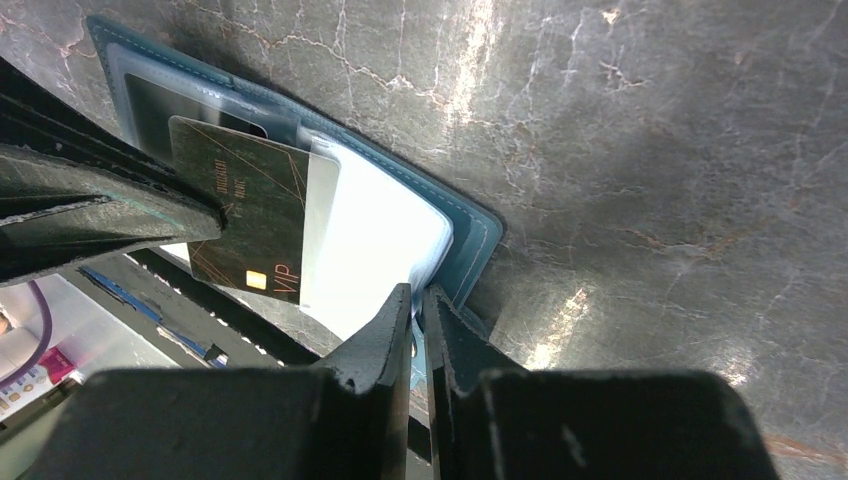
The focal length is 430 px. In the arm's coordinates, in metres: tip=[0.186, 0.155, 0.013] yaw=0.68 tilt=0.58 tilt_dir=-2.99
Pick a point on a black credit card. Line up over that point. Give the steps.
Black credit card: pixel (239, 167)
Where the gripper would land: (429, 278)
Offset right in the image ≈ -0.068 m
Offset up in the image ≈ 0.034 m
Image right, in the arm's axes = (cos(yaw), sin(yaw)) = (cos(0.68), sin(0.68)) = (0.778, 0.629)
Image up, in the arm's axes = (-sin(yaw), cos(yaw)) = (-0.629, 0.778)
Move = offset right × image right + offset up × image up = -0.068 × (0.778, 0.629) + 0.034 × (-0.629, 0.778) = (-0.074, -0.016) m
New position = tip + move = (0.186, 0.155) + (-0.074, -0.016) = (0.112, 0.139) m
Length of the move = √((-0.074)² + (-0.016)²) = 0.076 m
Already lined up (within 0.02 m)? 0.076 ≥ 0.02, so no
